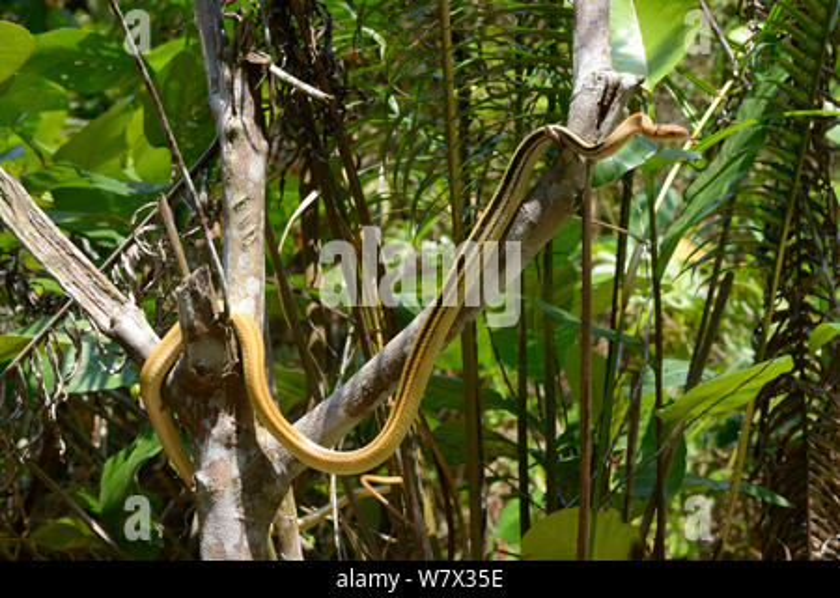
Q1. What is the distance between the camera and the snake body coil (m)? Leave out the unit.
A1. 1.25

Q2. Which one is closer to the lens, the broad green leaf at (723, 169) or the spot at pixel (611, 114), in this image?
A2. spot at pixel (611, 114)

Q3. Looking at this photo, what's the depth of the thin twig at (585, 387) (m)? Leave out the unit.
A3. 1.34

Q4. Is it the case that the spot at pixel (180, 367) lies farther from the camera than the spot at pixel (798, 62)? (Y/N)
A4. N.

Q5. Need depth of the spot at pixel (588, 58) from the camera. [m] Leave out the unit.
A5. 1.28

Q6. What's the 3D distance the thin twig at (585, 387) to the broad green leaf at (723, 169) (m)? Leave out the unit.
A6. 0.33

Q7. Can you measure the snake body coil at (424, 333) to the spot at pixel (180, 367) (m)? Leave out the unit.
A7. 0.23

